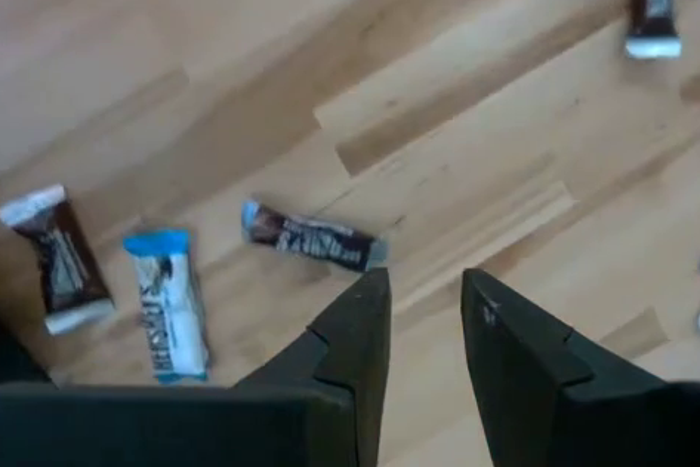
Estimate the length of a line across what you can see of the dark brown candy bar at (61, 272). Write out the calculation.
True span ~ 7.4 cm
Endpoints: (27, 194), (83, 321)
Apparent span = sqrt((83 - 27)**2 + (321 - 194)**2) = 139 px
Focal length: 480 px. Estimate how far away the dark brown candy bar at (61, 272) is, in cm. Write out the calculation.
Depth = focal length * true span / apparent span = 480 * 7.4 / 139 = 25.6 cm
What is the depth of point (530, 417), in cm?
7.0
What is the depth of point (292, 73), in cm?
26.3
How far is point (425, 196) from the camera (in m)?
0.288
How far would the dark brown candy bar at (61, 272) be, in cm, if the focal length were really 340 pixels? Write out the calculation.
Depth = focal length * true span / apparent span = 340 * 7.4 / 139 = 18.1 cm
